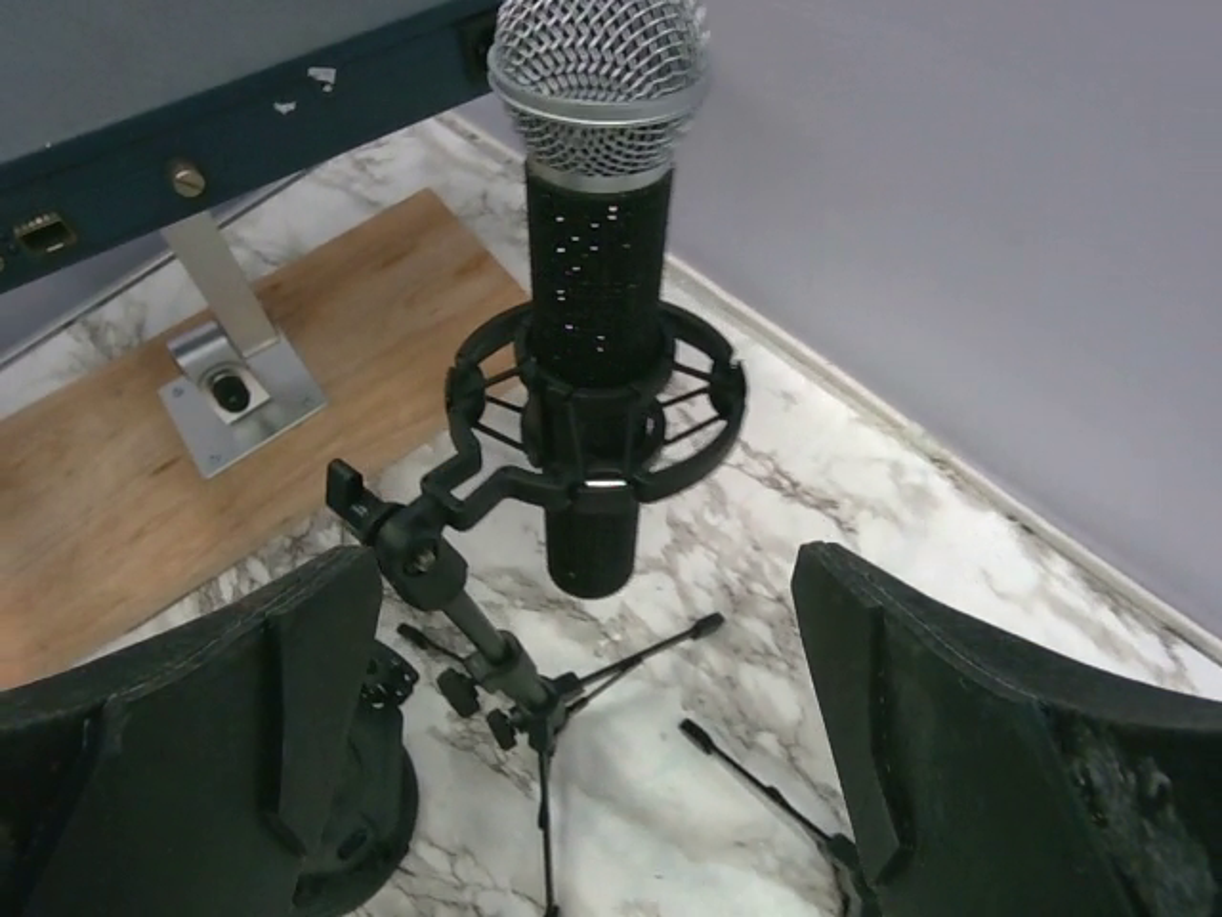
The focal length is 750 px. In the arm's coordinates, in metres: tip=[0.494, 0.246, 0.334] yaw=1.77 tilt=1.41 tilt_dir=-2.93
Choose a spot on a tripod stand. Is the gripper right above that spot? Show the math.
Tripod stand: pixel (422, 564)
Going straight down, the gripper lands at: (640, 788)
Offset right in the image ≈ -0.049 m
Offset up in the image ≈ 0.022 m
Image right, in the arm's axes = (cos(yaw), sin(yaw)) = (cos(1.77), sin(1.77)) = (-0.198, 0.980)
Image up, in the arm's axes = (-sin(yaw), cos(yaw)) = (-0.980, -0.198)
Move = offset right * image right + offset up * image up = -0.049 * (-0.198, 0.980) + 0.022 * (-0.980, -0.198) = (-0.012, -0.052) m
New position = tip + move = (0.494, 0.246) + (-0.012, -0.052) = (0.482, 0.194) m
Distance to move = sqrt((-0.012)^2 + (-0.052)^2) = 0.053 m
Lined up (within 0.02 m)? 0.053 >= 0.02, so no
